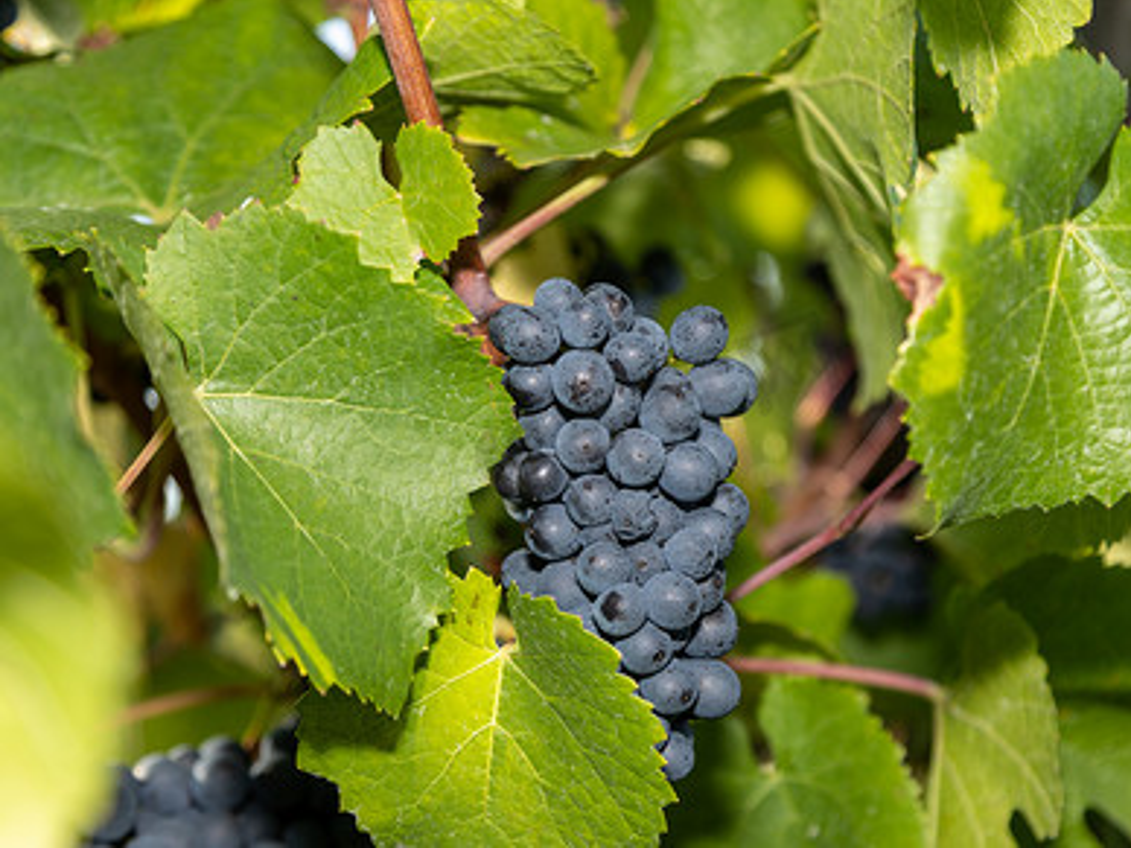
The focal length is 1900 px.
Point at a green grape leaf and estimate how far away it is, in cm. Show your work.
Location: (325, 432)
Opposite edges: (243, 211), (406, 689)
Apparent span = sqrt((406 - 243)^2 + (689 - 211)^2) = 505 px
Physical span: about 11.7 cm
Depth = focal length * physical span / apparent span = 1900 * 11.7 / 505 = 44.0 cm
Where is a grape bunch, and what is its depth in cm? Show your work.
Location: (631, 488)
Opposite edges: (572, 284), (689, 767)
Apparent span = sqrt((689 - 572)^2 + (767 - 284)^2) = 497 px
Physical span: about 12.0 cm
Depth = focal length * physical span / apparent span = 1900 * 12.0 / 497 = 45.9 cm
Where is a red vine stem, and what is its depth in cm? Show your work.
Location: (840, 674)
Opposite edges: (727, 660), (945, 692)
Apparent span = sqrt((945 - 727)^2 + (692 - 660)^2) = 220 px
Physical span: about 6.6 cm
Depth = focal length * physical span / apparent span = 1900 * 6.6 / 220 = 57.0 cm
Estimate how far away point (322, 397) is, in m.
0.441
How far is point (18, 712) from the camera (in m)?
0.302
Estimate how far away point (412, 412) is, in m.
0.441
